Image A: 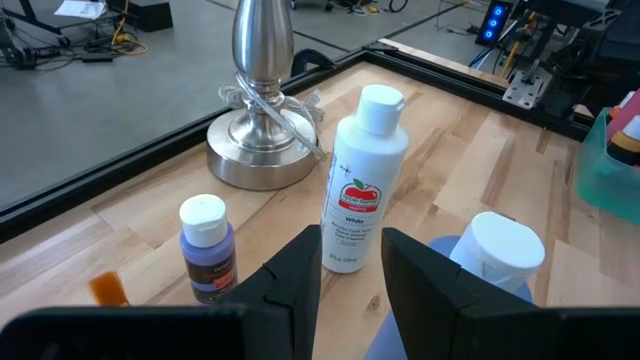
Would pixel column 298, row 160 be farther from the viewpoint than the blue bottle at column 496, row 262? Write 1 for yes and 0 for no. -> 1
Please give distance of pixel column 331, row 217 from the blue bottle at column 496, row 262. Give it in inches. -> About 5.8 in
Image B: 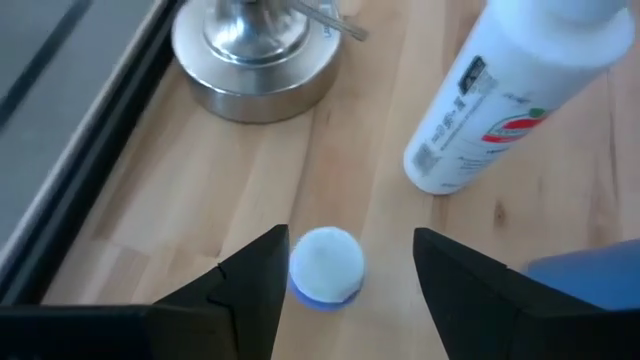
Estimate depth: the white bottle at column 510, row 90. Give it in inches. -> About 4.8 in
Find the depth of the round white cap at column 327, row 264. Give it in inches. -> About 4.6 in
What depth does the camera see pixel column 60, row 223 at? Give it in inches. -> About 8.0 in
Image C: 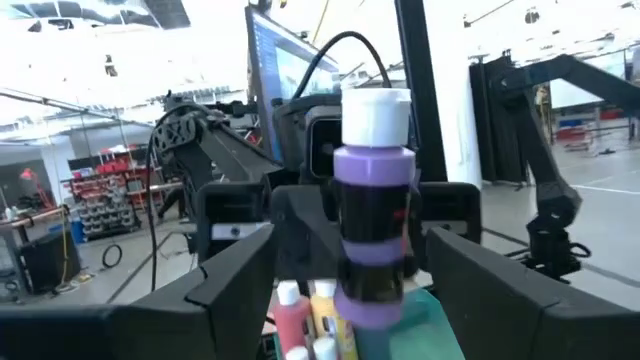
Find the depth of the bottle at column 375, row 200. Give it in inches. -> About 4.8 in
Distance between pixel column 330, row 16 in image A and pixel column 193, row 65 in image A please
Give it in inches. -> About 76.6 in
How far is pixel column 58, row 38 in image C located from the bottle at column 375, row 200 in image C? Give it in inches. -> About 237.0 in
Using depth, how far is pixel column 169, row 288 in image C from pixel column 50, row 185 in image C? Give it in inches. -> About 227.5 in
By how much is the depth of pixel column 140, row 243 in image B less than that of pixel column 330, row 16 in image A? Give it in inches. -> 136.5 in
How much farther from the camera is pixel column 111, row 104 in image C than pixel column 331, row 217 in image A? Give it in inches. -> 174.9 in
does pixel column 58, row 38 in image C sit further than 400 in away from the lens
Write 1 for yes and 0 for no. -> 0
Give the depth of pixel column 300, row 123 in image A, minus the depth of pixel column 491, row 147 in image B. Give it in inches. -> 9.4 in
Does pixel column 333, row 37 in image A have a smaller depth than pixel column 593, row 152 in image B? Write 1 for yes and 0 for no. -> 0
